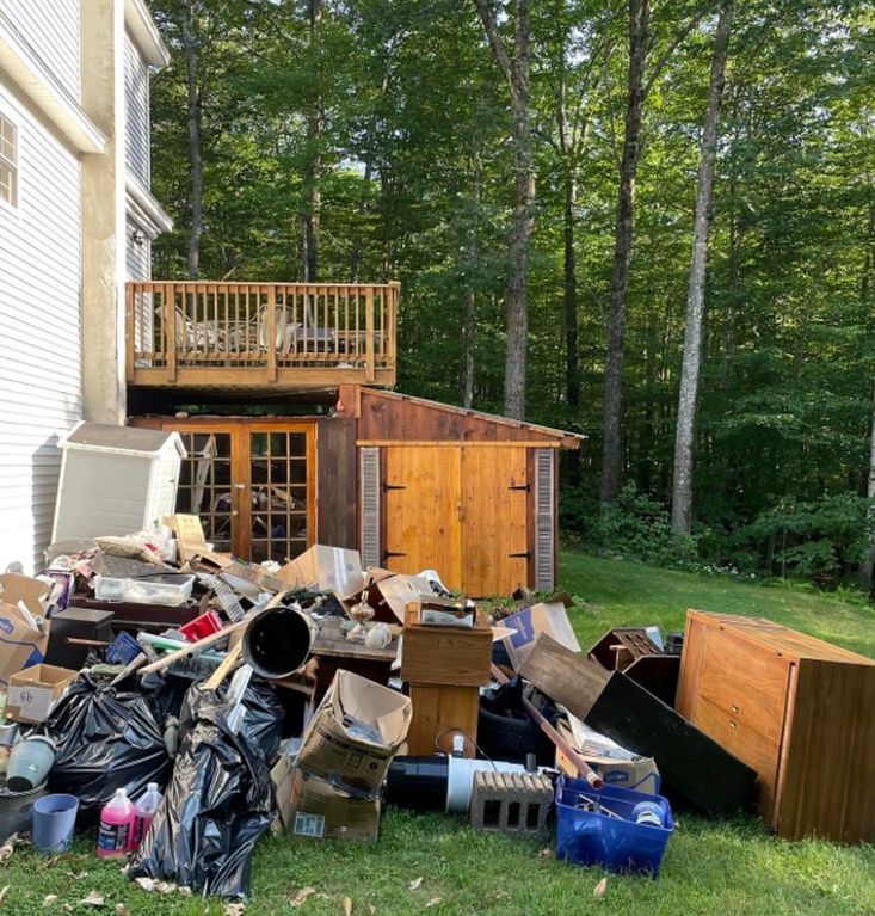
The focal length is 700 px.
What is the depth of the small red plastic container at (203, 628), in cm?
464.1
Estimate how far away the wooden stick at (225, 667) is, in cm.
377.7
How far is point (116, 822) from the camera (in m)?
2.973
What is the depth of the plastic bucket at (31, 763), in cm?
315.8
